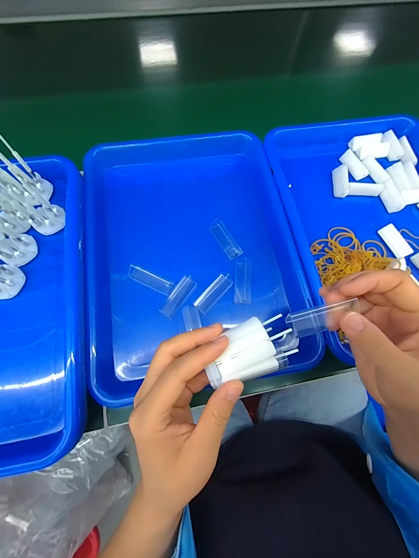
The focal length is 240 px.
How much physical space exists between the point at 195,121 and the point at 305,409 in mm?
1651

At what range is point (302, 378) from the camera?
27.5 centimetres

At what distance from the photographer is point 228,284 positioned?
29.6cm

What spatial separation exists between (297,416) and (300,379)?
0.595 feet

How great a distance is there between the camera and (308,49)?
1.00 m

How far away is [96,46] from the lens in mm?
1272

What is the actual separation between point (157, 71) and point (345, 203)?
1.67 m

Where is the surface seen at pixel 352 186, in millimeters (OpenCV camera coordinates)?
(195, -127, 328)

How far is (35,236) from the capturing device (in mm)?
286

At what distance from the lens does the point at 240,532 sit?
192mm

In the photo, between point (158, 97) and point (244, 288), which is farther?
point (158, 97)

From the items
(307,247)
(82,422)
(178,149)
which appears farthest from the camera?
(178,149)

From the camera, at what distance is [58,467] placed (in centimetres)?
57.1

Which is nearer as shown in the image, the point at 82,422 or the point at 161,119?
the point at 82,422

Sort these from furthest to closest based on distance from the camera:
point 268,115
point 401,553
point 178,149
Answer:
point 268,115
point 178,149
point 401,553

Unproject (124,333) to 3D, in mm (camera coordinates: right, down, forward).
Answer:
(-98, 63, 276)

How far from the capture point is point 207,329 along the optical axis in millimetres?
197

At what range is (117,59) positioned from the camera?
134.1 centimetres

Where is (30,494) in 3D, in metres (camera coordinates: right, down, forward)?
(-0.405, 0.489, 0.542)

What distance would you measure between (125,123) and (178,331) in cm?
175.0

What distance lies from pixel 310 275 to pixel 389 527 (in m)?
0.21

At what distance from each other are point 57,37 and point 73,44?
9.1 cm

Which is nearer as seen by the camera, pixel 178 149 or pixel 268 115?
pixel 178 149
